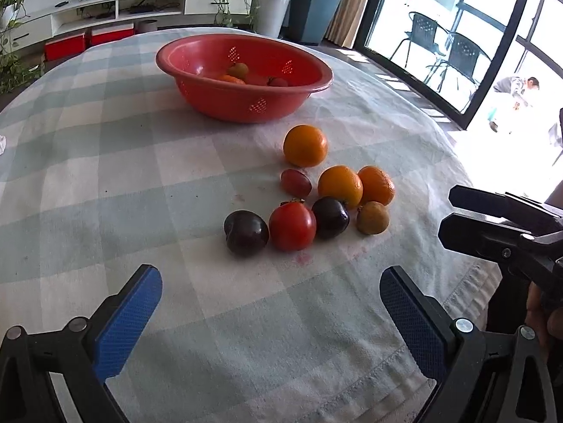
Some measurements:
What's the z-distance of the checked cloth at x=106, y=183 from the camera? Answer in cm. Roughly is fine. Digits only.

19

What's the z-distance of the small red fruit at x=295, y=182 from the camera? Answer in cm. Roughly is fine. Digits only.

22

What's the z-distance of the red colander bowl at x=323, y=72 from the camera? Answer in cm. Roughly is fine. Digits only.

28

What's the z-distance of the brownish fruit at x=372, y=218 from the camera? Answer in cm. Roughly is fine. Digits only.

20

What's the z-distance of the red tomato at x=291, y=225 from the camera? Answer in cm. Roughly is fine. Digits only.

17

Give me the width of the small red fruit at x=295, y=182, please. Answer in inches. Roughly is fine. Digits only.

1

